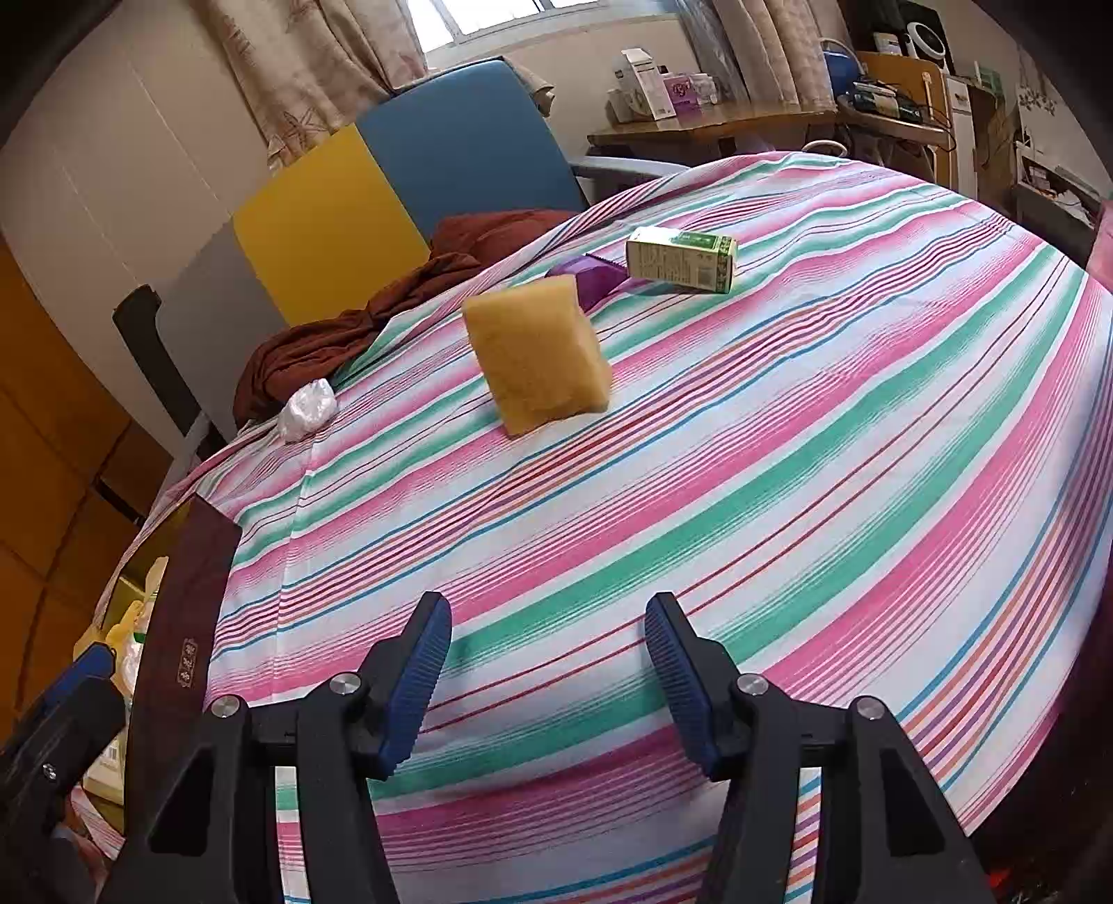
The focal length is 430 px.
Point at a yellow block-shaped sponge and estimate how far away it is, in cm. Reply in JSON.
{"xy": [536, 355], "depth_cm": 19.4}
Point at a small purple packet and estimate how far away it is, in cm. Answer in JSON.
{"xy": [592, 275], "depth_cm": 27.0}
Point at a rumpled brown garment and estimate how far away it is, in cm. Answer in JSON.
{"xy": [362, 327], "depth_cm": 41.2}
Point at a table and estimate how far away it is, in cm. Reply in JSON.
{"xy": [801, 501], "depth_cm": 13.6}
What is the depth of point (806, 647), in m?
0.105
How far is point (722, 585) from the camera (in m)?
0.131
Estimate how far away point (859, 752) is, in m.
0.049
